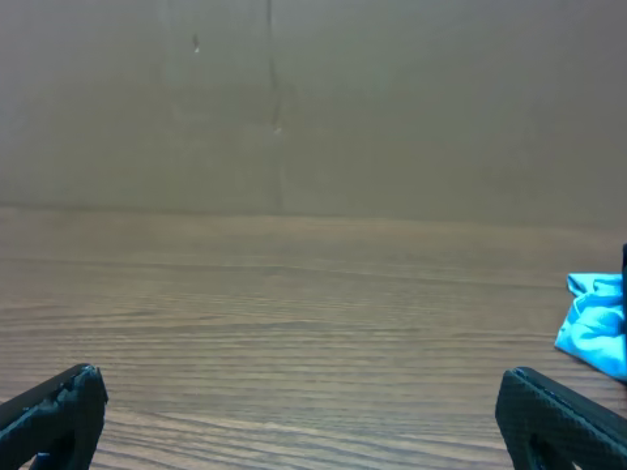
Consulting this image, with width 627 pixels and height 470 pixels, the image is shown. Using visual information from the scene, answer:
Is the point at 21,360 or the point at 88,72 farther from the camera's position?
the point at 88,72

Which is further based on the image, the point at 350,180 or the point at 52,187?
the point at 52,187

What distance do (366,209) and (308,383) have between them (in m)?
0.337

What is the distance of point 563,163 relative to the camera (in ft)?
1.862

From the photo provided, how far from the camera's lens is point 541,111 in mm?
543

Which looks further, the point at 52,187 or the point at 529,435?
the point at 52,187

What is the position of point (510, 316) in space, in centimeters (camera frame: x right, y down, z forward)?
(19.2, 8.0, 42.0)

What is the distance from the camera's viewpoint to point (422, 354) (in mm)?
372

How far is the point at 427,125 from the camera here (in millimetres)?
567

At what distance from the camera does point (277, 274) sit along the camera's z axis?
494 millimetres

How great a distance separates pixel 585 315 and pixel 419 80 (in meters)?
0.331

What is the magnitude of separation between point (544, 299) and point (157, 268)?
434 millimetres

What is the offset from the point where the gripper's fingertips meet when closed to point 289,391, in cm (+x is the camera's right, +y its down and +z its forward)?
(-1.6, 8.9, 24.1)

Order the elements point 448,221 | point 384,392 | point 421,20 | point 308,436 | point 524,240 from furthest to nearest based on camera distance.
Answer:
point 448,221 → point 524,240 → point 421,20 → point 384,392 → point 308,436

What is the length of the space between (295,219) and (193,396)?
0.341m

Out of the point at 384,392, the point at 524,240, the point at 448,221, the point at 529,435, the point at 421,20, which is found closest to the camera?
the point at 529,435

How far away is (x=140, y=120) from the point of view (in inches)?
23.88

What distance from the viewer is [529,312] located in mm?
426

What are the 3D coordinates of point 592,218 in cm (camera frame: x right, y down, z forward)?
(38.7, -2.3, 59.6)

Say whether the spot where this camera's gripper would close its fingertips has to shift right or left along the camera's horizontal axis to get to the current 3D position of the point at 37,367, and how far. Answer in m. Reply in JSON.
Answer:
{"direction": "left", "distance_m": 0.237}

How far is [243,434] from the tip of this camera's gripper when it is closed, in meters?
0.235

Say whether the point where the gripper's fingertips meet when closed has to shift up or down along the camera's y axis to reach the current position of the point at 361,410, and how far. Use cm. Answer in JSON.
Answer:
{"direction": "down", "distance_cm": 9.7}

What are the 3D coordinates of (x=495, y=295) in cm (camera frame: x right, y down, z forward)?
(19.2, 6.4, 45.2)

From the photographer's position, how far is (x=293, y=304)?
44.0 cm

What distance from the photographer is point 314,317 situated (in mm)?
421

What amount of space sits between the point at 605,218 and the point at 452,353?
37.9 centimetres

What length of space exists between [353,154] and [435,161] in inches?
4.44
